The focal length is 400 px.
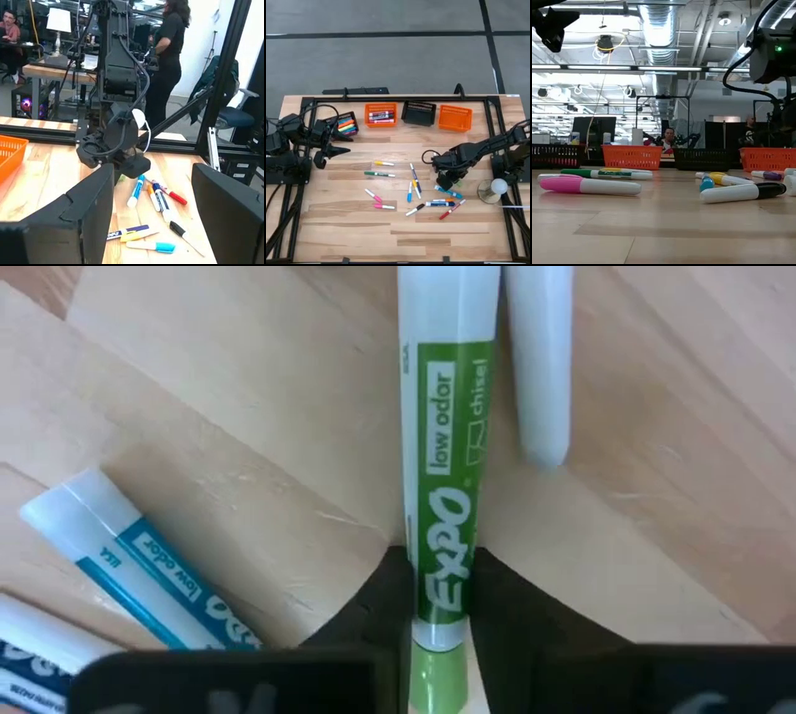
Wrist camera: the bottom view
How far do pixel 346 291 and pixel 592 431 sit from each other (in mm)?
60

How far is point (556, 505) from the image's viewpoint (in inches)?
3.82

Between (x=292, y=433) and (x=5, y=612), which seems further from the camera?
(x=5, y=612)

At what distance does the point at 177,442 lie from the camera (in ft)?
0.314

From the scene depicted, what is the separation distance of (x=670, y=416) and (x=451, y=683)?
8.3 cm

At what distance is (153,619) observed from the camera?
0.096 meters

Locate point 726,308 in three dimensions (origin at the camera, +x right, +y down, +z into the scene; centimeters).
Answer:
(6.4, -3.5, 7.7)

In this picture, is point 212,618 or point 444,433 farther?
point 212,618

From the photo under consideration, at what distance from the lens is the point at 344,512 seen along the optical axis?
0.101 metres

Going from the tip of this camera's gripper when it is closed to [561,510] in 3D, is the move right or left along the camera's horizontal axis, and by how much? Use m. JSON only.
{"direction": "right", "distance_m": 0.029}

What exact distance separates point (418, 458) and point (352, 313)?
0.106 feet

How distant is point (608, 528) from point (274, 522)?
0.274 ft

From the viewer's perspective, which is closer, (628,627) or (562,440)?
(562,440)

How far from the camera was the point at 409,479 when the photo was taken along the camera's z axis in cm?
8.4

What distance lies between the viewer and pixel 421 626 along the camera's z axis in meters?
0.097

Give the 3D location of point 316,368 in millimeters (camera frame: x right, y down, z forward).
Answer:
(-18, -26, 87)

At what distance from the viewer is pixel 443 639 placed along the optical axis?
9.8 centimetres

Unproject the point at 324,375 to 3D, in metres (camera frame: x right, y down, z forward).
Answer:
(-0.016, -0.025, 0.087)

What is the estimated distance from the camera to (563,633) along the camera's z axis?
0.062m

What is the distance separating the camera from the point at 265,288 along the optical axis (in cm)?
8.0

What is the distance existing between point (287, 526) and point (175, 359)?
0.046 metres

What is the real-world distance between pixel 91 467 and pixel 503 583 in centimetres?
10.2

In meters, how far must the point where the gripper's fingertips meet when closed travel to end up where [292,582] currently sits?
0.040

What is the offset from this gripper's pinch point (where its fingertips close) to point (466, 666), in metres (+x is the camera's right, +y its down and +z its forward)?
(0.008, 0.029, 0.000)

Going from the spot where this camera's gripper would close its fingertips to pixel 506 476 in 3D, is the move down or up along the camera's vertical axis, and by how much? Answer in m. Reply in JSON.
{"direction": "up", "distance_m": 0.022}
